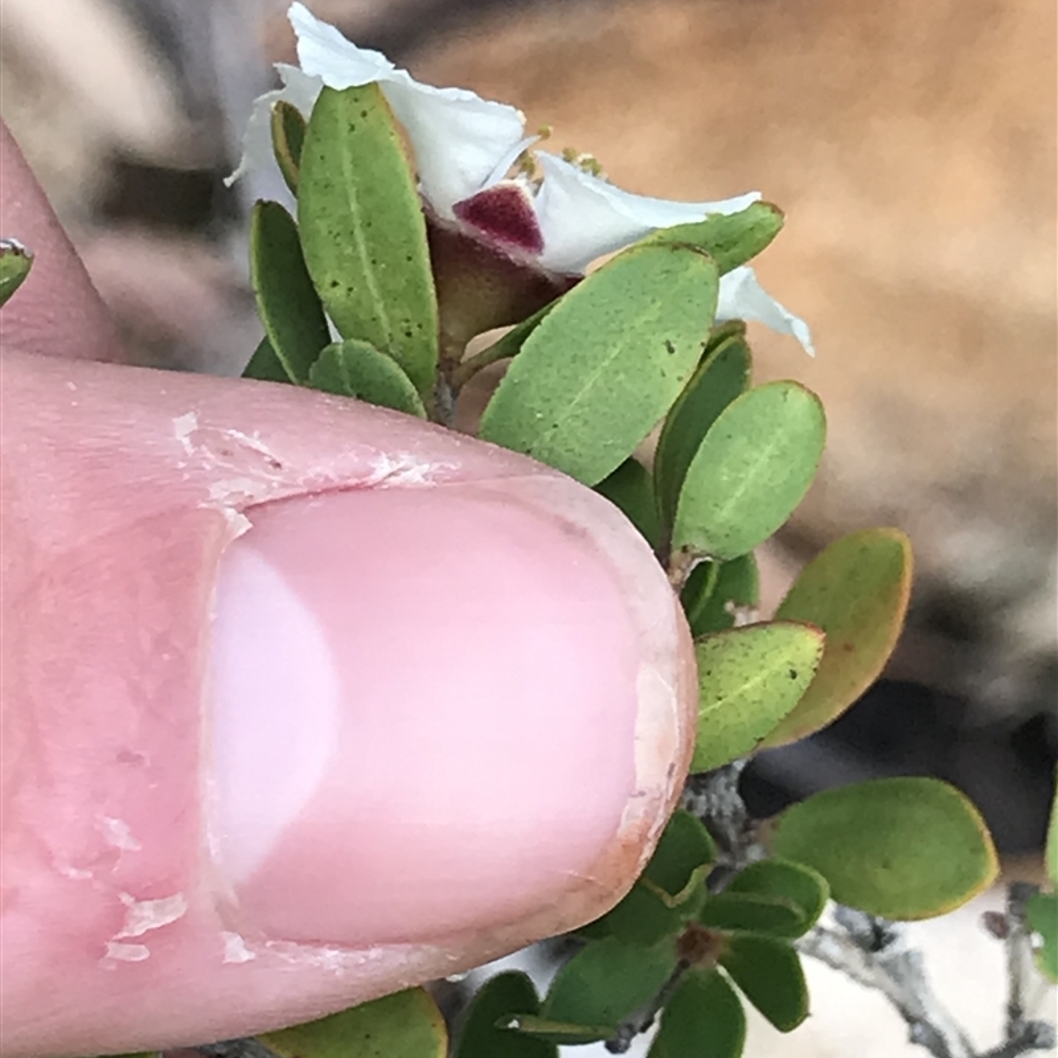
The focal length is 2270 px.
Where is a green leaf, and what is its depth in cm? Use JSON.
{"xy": [366, 230], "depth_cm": 7.5}
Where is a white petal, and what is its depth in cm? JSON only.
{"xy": [605, 214], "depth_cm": 7.6}
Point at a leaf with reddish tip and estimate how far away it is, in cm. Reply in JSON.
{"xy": [892, 845], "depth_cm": 8.5}
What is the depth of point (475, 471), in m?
0.072
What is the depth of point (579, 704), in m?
0.070
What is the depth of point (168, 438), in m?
0.070
